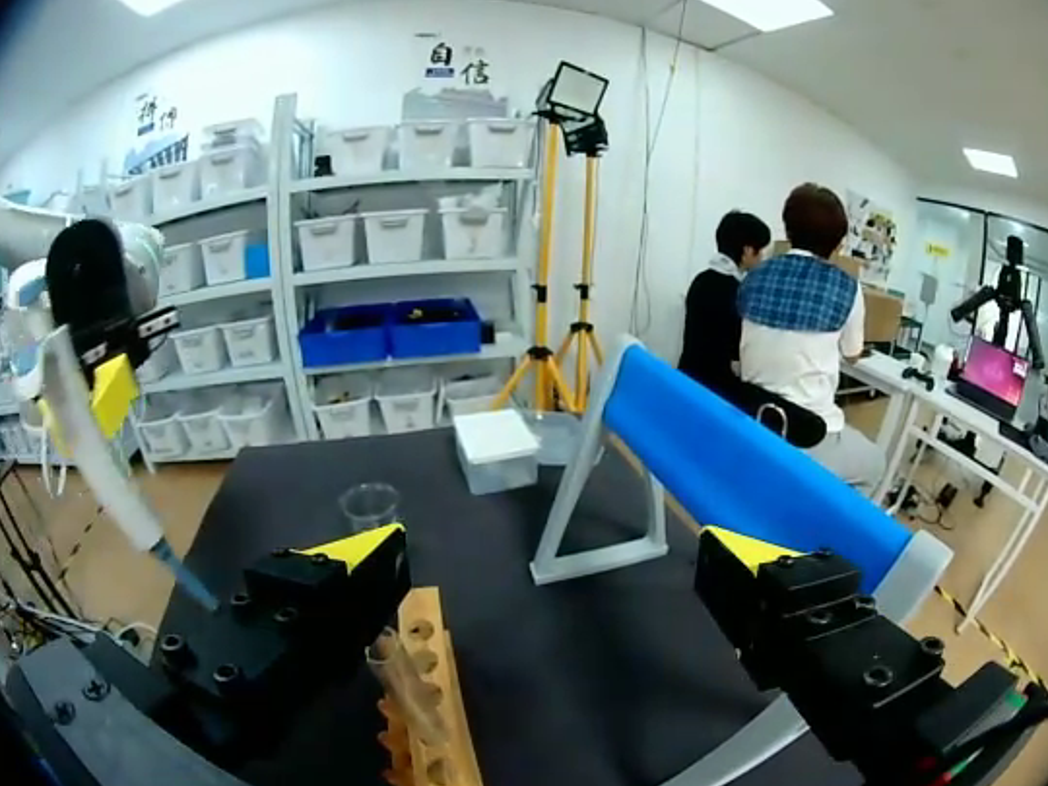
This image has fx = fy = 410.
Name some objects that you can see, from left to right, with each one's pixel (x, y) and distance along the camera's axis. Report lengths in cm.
1. white storage bin: [222, 255], 135.8 cm
2. white storage bin: [249, 342], 155.9 cm
3. white storage bin: [330, 241], 151.6 cm
4. blue storage bin: [336, 334], 157.6 cm
5. white storage bin: [342, 402], 186.9 cm
6. white storage bin: [352, 152], 143.9 cm
7. white storage bin: [393, 237], 159.4 cm
8. white storage bin: [406, 400], 190.7 cm
9. white storage bin: [427, 144], 150.1 cm
10. blue storage bin: [462, 336], 178.5 cm
11. white storage bin: [476, 231], 167.8 cm
12. white storage bin: [493, 142], 155.5 cm
13. white storage bin: [497, 451], 55.3 cm

